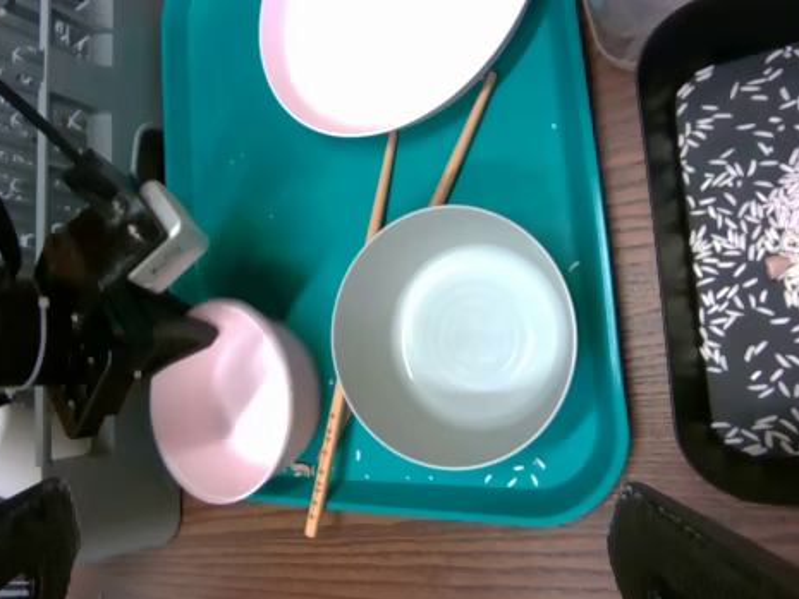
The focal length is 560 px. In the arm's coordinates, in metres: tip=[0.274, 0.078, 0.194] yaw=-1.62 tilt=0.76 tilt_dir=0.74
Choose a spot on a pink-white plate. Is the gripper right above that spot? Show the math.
Pink-white plate: pixel (370, 60)
Where the gripper would land: (580, 410)
Error right in the picture ≈ -0.115 m
Error up in the picture ≈ 0.202 m
Picture right, in the arm's axes = (cos(yaw), sin(yaw)) = (cos(-1.62), sin(-1.62)) = (-0.049, -0.999)
Picture up, in the arm's axes = (-sin(yaw), cos(yaw)) = (0.999, -0.049)
Move = error right · picture right + error up · picture up = -0.115 · (-0.049, -0.999) + 0.202 · (0.999, -0.049) = (0.207, 0.105) m
Target = tip + move = (0.274, 0.078) + (0.207, 0.105) = (0.481, 0.183) m
Distance to move = √(0.207² + 0.105²) = 0.232 m
Lined up (within 0.02 m)? 0.232 ≥ 0.02, so no
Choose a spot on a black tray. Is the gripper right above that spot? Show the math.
Black tray: pixel (717, 31)
Where the gripper would land: (580, 410)
Error right in the picture ≈ 0.058 m
Error up in the picture ≈ 0.154 m
Picture right, in the arm's axes = (cos(yaw), sin(yaw)) = (cos(-1.62), sin(-1.62)) = (-0.049, -0.999)
Picture up, in the arm's axes = (-sin(yaw), cos(yaw)) = (0.999, -0.049)
Move = error right · picture right + error up · picture up = 0.058 · (-0.049, -0.999) + 0.154 · (0.999, -0.049) = (0.151, -0.065) m
Target = tip + move = (0.274, 0.078) + (0.151, -0.065) = (0.425, 0.013) m
Distance to move = √(0.151² + (-0.065)²) = 0.164 m
Lined up (within 0.02 m)? 0.164 ≥ 0.02, so no
